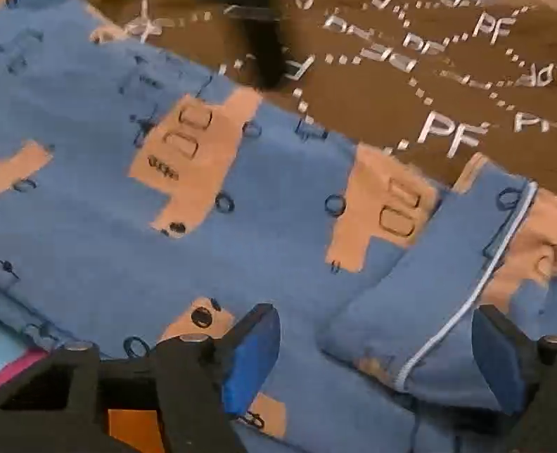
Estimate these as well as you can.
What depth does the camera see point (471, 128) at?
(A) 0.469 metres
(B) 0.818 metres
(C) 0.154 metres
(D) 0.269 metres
D
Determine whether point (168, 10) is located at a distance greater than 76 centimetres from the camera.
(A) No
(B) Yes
A
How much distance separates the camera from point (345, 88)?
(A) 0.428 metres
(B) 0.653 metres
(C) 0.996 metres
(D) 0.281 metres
D
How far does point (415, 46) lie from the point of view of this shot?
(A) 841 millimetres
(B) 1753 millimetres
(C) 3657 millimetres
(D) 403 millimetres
D
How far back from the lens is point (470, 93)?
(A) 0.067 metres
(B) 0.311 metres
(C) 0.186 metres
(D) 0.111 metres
B
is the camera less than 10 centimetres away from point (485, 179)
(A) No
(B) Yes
A
